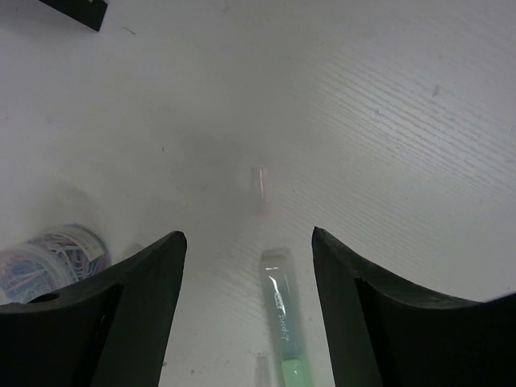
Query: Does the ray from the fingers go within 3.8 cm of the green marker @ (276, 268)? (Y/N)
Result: N
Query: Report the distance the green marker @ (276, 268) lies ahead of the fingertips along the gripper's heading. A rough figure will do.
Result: Looks like 1 in.
